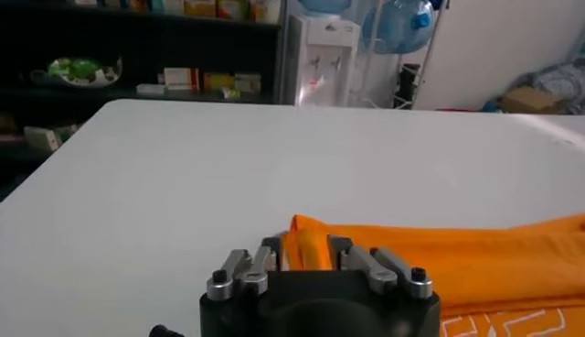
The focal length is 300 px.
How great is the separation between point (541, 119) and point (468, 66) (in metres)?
1.630

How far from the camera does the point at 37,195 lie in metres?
0.305

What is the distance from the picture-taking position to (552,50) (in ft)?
6.957

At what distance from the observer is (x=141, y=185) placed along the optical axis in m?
0.335

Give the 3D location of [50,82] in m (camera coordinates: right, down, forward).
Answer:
(-1.171, -0.423, 1.423)

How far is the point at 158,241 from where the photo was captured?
0.269 metres

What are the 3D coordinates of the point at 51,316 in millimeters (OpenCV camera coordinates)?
(-166, 98, 202)

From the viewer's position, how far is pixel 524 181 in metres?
0.427

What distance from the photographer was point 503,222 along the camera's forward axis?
0.341 m

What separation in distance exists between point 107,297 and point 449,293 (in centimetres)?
26.5

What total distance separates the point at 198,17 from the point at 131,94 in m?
0.510

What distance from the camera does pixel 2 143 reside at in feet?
5.111

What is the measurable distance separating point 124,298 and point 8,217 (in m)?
0.159

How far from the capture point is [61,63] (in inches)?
55.02

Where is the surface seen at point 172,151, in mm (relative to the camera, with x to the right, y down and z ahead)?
(-166, -27, 405)

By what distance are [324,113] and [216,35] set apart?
4.329 ft

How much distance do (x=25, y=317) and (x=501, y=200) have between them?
482mm

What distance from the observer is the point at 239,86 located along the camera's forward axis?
1.708 m

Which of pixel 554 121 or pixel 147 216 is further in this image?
pixel 554 121

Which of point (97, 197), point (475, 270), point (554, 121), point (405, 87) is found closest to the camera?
point (475, 270)

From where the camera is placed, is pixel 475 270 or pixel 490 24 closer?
pixel 475 270

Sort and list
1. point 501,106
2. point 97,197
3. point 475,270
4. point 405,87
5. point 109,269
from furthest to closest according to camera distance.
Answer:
point 501,106 → point 405,87 → point 97,197 → point 475,270 → point 109,269

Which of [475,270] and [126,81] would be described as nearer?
[475,270]
